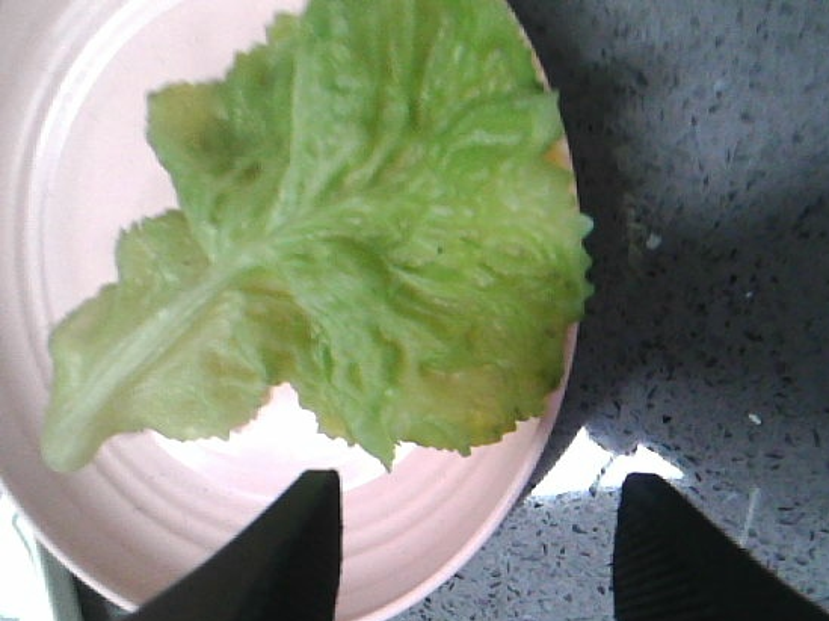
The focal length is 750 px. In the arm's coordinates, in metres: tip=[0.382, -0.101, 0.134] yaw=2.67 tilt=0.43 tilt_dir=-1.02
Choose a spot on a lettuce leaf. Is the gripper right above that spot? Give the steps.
Lettuce leaf: at (367, 248)
Going straight down, the gripper lands at: (587, 418)
Error right in the picture ~ -0.046 m
Error up in the picture ~ 0.043 m
Picture right, in the arm's axes = (cos(yaw), sin(yaw)) = (cos(2.67), sin(2.67)) = (-0.891, 0.454)
Picture up, in the arm's axes = (-sin(yaw), cos(yaw)) = (-0.454, -0.891)
Move = error right * picture right + error up * picture up = -0.046 * (-0.891, 0.454) + 0.043 * (-0.454, -0.891) = (0.021, -0.059) m
Target = tip + move = (0.382, -0.101) + (0.021, -0.059) = (0.403, -0.160) m
Distance to move = sqrt(0.021**2 + (-0.059)**2) = 0.063 m
Lined up (within 0.02 m)? 0.063 >= 0.02, so no
